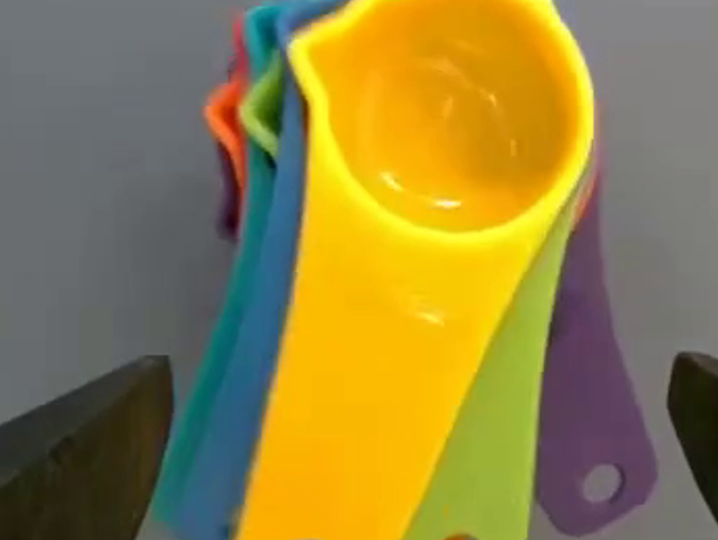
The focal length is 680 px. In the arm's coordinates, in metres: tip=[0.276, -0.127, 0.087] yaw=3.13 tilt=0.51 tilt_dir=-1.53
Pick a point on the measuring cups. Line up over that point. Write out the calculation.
Measuring cups: pixel (409, 219)
Going straight down, the gripper lands at: (431, 395)
Error right in the image ≈ -0.004 m
Error up in the image ≈ 0.032 m
Image right, in the arm's axes = (cos(yaw), sin(yaw)) = (cos(3.13), sin(3.13)) = (-1.000, 0.012)
Image up, in the arm's axes = (-sin(yaw), cos(yaw)) = (-0.012, -1.000)
Move = error right × image right + error up × image up = -0.004 × (-1.000, 0.012) + 0.032 × (-0.012, -1.000) = (0.004, -0.032) m
Goal = tip + move = (0.276, -0.127) + (0.004, -0.032) = (0.280, -0.159) m
Length of the move = √(0.004² + (-0.032)²) = 0.032 m
Already lined up (within 0.02 m)? 0.032 ≥ 0.02, so no
